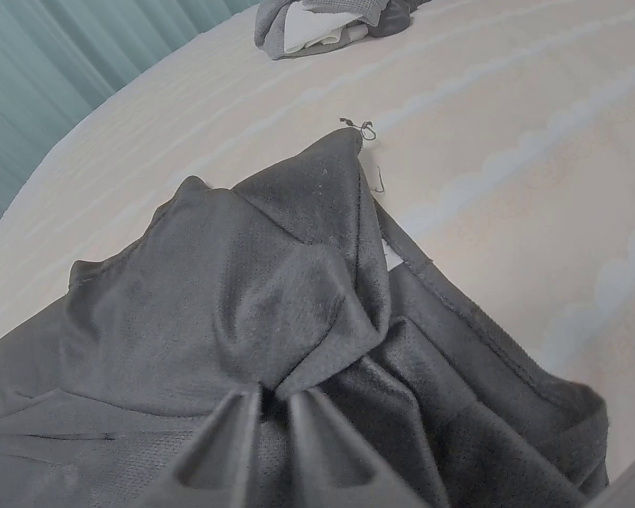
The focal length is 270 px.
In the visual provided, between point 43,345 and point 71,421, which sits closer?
point 71,421

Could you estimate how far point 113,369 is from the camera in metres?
0.14

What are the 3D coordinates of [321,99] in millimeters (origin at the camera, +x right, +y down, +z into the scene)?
(7, -125, 206)

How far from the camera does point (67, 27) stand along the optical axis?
73.6 cm

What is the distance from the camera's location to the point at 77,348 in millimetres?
153

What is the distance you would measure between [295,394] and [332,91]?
0.719 feet

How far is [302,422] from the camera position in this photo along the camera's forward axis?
0.09 metres

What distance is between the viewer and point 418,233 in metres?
0.12

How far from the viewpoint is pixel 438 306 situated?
103 mm

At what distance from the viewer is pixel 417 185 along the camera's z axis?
13.7 centimetres

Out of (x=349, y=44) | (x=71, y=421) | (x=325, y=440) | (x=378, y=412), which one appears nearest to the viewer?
(x=325, y=440)

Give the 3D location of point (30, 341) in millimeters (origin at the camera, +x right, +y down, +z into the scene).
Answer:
(-292, 98, 182)

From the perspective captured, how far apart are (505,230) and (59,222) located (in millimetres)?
480

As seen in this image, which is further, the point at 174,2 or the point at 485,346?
the point at 174,2

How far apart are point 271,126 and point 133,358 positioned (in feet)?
0.65

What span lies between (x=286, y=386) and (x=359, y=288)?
0.06m

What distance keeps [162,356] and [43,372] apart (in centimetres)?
14.0

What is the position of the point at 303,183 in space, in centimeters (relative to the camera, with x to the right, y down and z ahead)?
(-0.8, -4.2, 16.1)

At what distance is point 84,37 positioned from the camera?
819 mm

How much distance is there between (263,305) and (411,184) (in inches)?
3.81

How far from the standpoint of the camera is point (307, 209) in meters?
0.16

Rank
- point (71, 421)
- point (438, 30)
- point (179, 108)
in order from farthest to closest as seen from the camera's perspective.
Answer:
1. point (179, 108)
2. point (438, 30)
3. point (71, 421)

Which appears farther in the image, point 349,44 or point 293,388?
point 349,44
